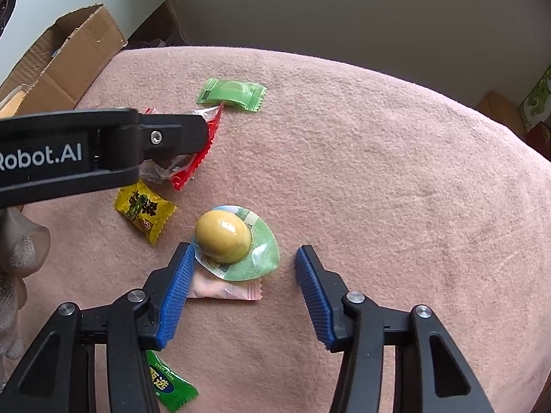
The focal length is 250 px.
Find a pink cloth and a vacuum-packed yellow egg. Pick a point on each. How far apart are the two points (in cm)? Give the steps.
Pink cloth: pixel (414, 195), depth ≈ 12.0 cm
Vacuum-packed yellow egg: pixel (222, 235), depth ≈ 11.6 cm
Difference in the image plane ≈ 11.4 cm
Depth difference = 12.0 − 11.6 = 0.4 cm
Total distance = √(difference in the image plane² + depth difference²) = √(11.4² + 0.4²) = 11.4 cm
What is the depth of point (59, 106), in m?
0.19
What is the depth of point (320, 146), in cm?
14.2
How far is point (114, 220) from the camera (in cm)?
15.2
